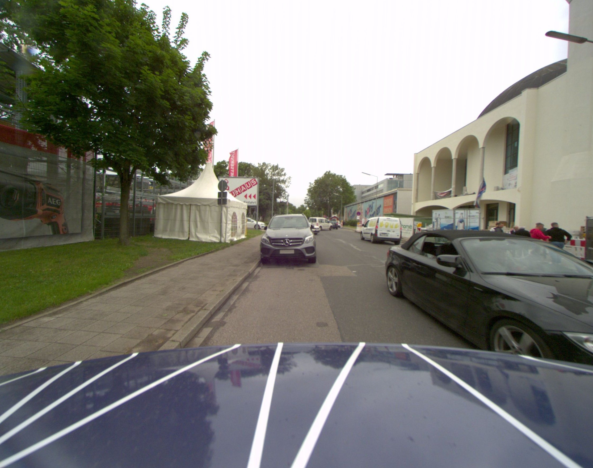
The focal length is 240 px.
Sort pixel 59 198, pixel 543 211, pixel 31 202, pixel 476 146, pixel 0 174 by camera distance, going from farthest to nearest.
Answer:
pixel 476 146 → pixel 543 211 → pixel 59 198 → pixel 31 202 → pixel 0 174

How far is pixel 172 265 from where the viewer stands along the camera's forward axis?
23.8 feet

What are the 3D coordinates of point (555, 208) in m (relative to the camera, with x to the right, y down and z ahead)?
(16.67, -1.68, 16.83)

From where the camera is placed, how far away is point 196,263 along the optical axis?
26.3 feet

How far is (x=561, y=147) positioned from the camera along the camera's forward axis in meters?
17.2

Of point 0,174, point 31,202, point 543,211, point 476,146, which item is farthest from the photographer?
point 476,146

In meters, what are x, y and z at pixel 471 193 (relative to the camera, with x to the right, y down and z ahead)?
(19.03, -4.47, 27.78)

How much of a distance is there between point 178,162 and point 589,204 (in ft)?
74.0

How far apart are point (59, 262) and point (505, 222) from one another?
98.4 feet

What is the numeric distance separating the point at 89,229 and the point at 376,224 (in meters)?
15.1

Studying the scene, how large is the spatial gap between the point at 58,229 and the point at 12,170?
2.34 m

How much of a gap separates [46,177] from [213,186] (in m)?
7.15

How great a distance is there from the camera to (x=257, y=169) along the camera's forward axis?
74104mm

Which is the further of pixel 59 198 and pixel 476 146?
pixel 476 146

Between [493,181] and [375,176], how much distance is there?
14.5 metres

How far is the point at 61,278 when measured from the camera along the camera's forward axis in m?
5.17

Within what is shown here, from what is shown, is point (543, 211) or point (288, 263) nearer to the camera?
point (288, 263)

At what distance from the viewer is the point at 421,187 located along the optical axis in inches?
1431

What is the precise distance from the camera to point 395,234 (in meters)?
15.2

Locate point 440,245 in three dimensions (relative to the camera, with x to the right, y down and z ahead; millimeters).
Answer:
(2187, 169, 3914)

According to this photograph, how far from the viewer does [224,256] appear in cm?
983

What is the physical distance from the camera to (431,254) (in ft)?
14.1

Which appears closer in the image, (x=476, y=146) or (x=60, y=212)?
(x=60, y=212)
